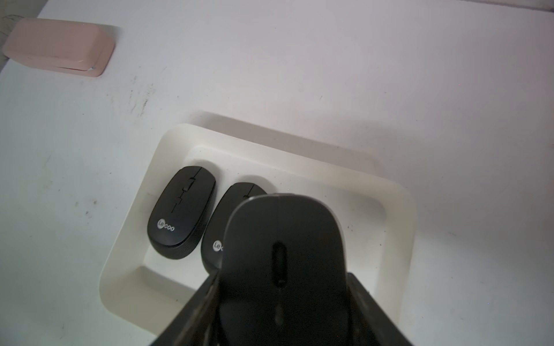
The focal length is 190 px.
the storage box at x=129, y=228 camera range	8.2 inches
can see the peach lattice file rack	N
